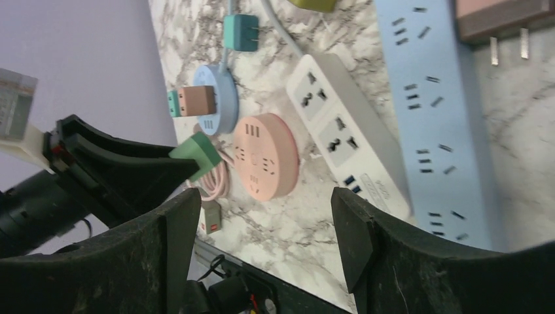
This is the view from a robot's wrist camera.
(1) If the green plug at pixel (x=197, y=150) were pushed directly away from the white power strip, would it move to the right or left in the image?
A) right
B) left
Solution: B
(2) If a cursor that belongs on the white power strip sat on the round blue socket instead, which way would it be off, left or right?
A) right
B) left
Solution: B
(3) Dragging both straight at the camera, does the round blue socket reach it before the white power strip?
A) no
B) yes
Solution: A
